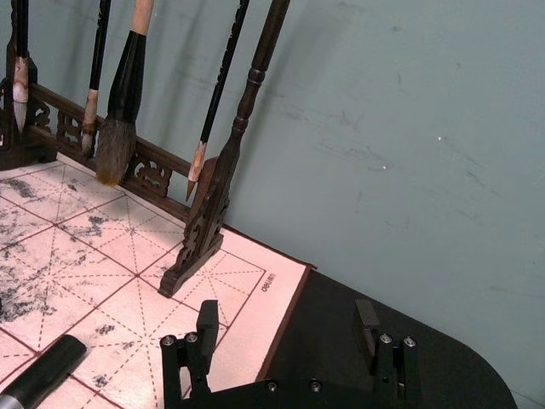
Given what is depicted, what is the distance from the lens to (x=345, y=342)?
325mm

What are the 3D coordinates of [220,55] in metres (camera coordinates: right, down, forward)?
(-0.058, -0.172, 0.385)

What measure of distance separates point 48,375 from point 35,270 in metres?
0.11

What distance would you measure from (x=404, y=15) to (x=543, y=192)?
226mm

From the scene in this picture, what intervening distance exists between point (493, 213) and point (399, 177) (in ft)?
0.34

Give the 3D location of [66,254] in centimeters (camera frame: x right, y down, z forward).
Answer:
(-18.7, 4.6, 30.6)

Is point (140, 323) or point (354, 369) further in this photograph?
point (354, 369)

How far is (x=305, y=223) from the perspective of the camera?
0.42m

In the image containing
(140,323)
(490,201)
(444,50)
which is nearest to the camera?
(140,323)

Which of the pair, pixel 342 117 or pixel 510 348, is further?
pixel 510 348

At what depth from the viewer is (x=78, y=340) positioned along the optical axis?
0.23 m

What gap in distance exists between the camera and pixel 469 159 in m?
0.35

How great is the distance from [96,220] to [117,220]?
0.02m

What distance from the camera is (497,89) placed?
0.32 meters

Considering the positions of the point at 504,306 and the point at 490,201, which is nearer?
the point at 490,201

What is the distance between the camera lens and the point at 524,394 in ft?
1.35

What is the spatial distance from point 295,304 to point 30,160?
356 mm

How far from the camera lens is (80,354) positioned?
223 millimetres

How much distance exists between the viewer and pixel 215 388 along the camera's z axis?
0.24 metres

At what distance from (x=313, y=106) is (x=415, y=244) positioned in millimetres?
199

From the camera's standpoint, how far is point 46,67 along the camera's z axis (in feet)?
1.50

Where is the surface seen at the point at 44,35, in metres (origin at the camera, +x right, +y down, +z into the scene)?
(-0.300, -0.224, 0.440)

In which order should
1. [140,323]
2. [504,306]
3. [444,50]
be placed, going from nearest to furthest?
1. [140,323]
2. [444,50]
3. [504,306]
